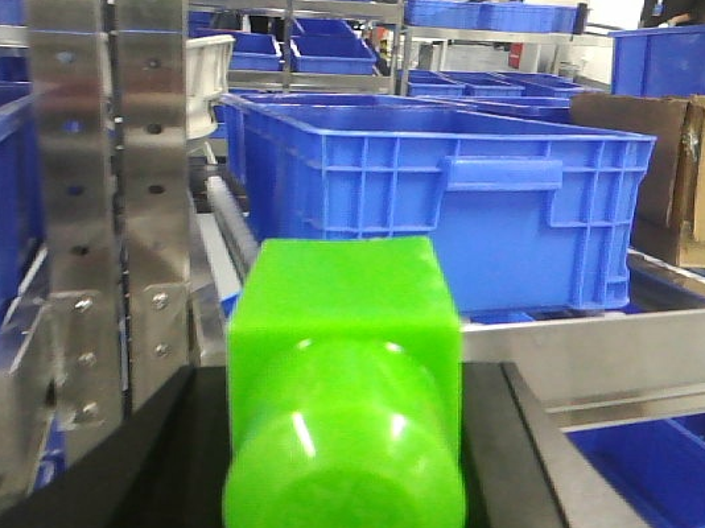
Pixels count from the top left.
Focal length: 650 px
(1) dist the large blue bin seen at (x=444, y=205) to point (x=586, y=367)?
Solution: 19 cm
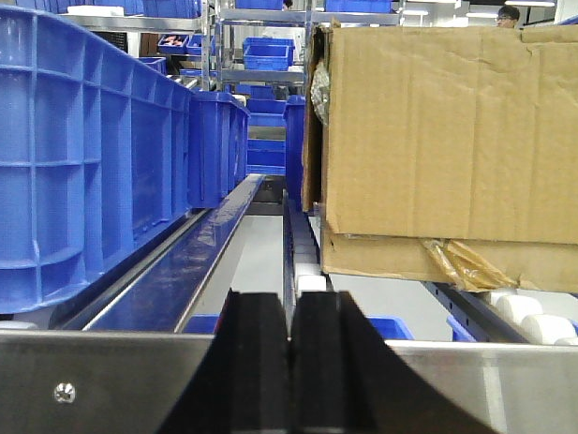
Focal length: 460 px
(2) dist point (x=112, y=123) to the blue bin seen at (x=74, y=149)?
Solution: 7 cm
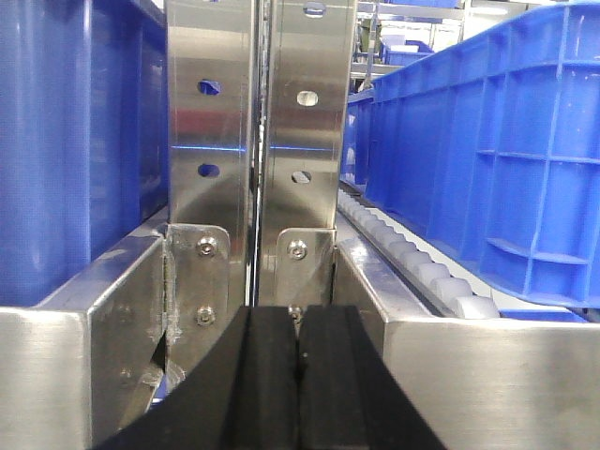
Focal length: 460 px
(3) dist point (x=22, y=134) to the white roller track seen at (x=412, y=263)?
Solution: 25 cm
